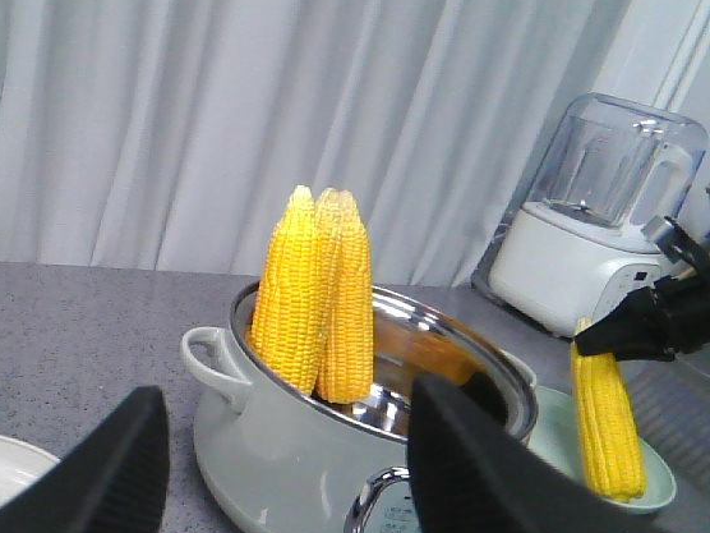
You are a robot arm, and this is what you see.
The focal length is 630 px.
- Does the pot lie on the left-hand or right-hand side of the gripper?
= right
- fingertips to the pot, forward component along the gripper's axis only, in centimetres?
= 21.9
